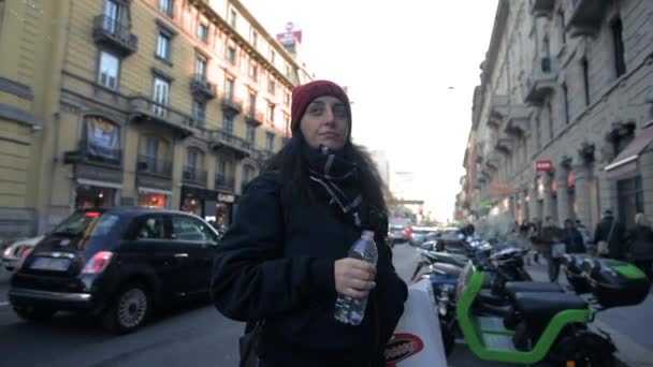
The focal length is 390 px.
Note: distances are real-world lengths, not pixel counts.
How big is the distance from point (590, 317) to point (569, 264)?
53 centimetres

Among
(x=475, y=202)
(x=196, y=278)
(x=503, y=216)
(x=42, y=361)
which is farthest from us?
(x=475, y=202)

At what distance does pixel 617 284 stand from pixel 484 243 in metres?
4.83

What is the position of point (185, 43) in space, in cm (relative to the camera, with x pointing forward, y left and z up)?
(2595, 939, 932)

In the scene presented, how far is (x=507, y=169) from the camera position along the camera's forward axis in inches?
1254

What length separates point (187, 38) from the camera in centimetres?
2612

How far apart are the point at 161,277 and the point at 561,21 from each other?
18.8m

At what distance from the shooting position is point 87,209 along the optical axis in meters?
5.46

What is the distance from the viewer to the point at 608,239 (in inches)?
380

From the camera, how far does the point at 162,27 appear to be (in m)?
23.7

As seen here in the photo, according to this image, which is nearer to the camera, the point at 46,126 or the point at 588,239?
the point at 588,239

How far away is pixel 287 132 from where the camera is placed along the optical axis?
40.6 m

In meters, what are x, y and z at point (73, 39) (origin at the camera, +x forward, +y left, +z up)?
(18.12, 11.75, 6.71)

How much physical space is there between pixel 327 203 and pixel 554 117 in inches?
778

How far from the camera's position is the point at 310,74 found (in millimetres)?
53875

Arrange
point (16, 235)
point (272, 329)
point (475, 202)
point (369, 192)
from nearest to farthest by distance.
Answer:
point (272, 329)
point (369, 192)
point (16, 235)
point (475, 202)

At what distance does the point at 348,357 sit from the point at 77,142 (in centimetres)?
2068

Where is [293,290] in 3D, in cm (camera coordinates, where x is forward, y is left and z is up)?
(129, 11, -35)

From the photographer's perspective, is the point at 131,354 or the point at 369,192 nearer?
the point at 369,192

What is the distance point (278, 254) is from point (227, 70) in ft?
104

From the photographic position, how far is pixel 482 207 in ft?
140

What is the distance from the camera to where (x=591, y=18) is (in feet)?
41.3

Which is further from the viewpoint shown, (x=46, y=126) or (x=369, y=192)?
(x=46, y=126)
